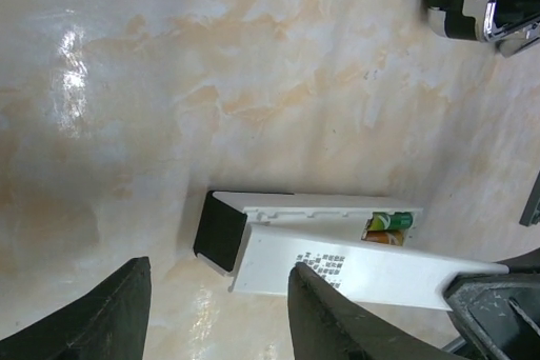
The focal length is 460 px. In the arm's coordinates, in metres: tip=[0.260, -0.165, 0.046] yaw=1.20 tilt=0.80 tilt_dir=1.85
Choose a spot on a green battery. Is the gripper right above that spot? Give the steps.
Green battery: pixel (386, 220)
Spot straight below the gripper: (157, 236)
Offset right in the picture ≈ 0.127 m
Offset up in the picture ≈ -0.023 m (measured parallel to the ground, though from here the point appears above the landing spot)
Picture right, in the arm's axes = (cos(yaw), sin(yaw)) = (cos(1.20), sin(1.20)) = (0.362, 0.932)
Picture up, in the arm's axes = (-sin(yaw), cos(yaw)) = (-0.932, 0.362)
Move = offset right × picture right + offset up × picture up = 0.127 × (0.362, 0.932) + (-0.023) × (-0.932, 0.362) = (0.067, 0.110) m
Target = tip + move = (0.260, -0.165) + (0.067, 0.110) = (0.327, -0.055) m
Length of the move = √(0.067² + 0.110²) = 0.129 m
Lined up (within 0.02 m)? 0.129 ≥ 0.02, so no
